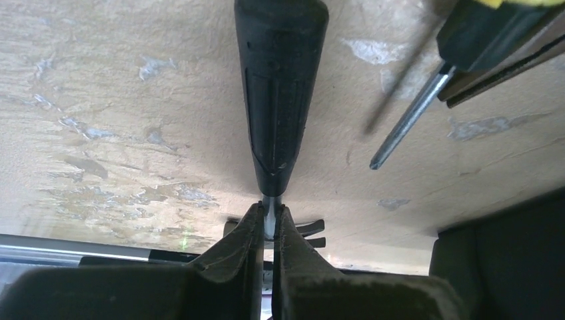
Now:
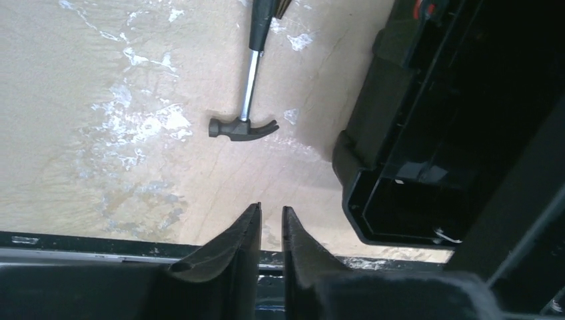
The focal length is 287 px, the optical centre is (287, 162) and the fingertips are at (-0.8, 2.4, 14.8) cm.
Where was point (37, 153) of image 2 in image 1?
[4, 201]
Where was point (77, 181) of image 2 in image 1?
[71, 219]
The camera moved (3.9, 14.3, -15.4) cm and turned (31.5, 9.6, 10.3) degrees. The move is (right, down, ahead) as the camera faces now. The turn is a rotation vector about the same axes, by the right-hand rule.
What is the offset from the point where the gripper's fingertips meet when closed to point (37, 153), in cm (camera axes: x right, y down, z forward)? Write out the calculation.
Match in image 1: (4, 201)
Lens distortion: small
Without the rotation = (4, 201) rotated by (-31.5, -9.6, -10.3) degrees = (-237, 550)
Shift in y = 550 - 153 = 397 px
Pixels from centre = 550 - 162 = 388 px
Depth = (focal length * move down - pixels from centre * move ahead) / shift = (287 * 14.3 - 388 * (-15.4)) / 397 = (4104.1 - (-5975.2)) / 397 = 10079.3 / 397 = 25.4 cm
Right of the camera ~ -22.4 cm
Down from the camera ~ -0.9 cm
Offset = (right, down, depth) - fingertips = (-22.4, -0.9, 25.4) - (-0.8, 2.4, 14.8) = (-21.6, -3.3, 10.6) cm
Is that point where the fingertips would close? no
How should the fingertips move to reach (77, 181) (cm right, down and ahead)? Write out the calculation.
Match in image 1: (71, 219)
Lens distortion: small
Without the rotation = (71, 219) rotated by (-31.5, -9.6, -10.3) degrees = (-104, 550)
Shift in y = 550 - 181 = 369 px
Pixels from centre = 550 - 162 = 388 px
Depth = (focal length * move down - pixels from centre * move ahead) / shift = (287 * 14.3 - 388 * (-15.4)) / 369 = (4104.1 - (-5975.2)) / 369 = 10079.3 / 369 = 27.3 cm
Right of the camera ~ -20.2 cm
Down from the camera ~ 1.8 cm
Offset = (right, down, depth) - fingertips = (-20.2, 1.8, 27.3) - (-0.8, 2.4, 14.8) = (-19.4, -0.6, 12.5) cm
Is that point where the fingertips would close? no
